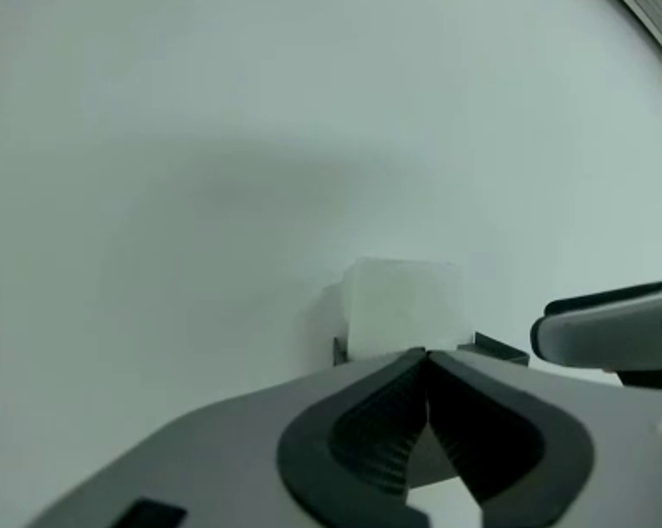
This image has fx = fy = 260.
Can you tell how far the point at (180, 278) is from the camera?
27.2 centimeters
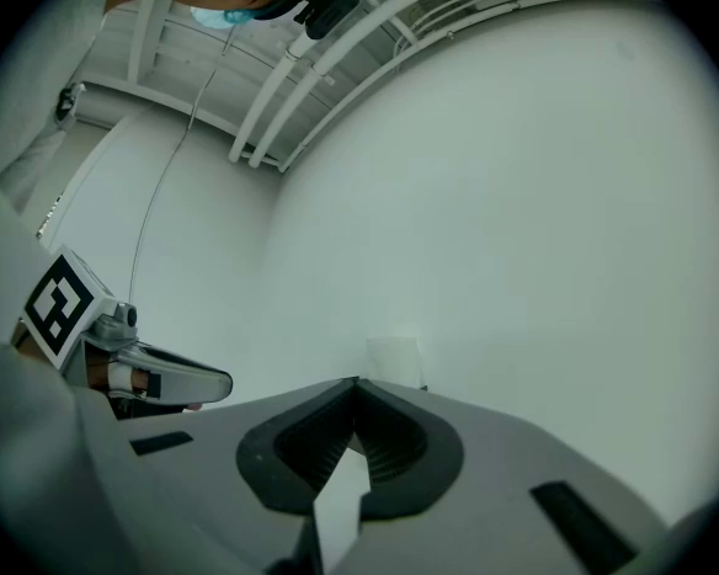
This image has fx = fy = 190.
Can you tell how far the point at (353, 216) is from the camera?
62.0 centimeters
